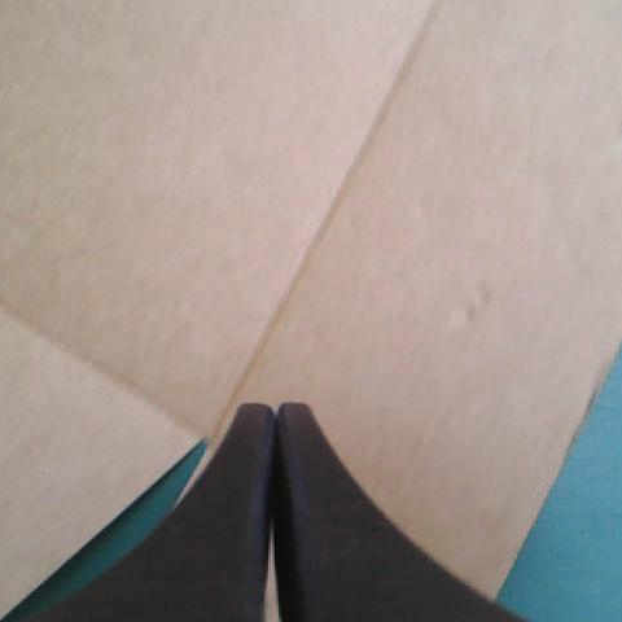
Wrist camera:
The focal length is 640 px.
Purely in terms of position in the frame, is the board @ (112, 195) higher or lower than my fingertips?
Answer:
Higher.
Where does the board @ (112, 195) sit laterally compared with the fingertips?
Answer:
Left by 6.1 cm.
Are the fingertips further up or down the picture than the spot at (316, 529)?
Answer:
Up.
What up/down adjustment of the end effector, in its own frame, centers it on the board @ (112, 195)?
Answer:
Up by 1.7 cm.
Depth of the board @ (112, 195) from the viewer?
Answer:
24.7 cm.
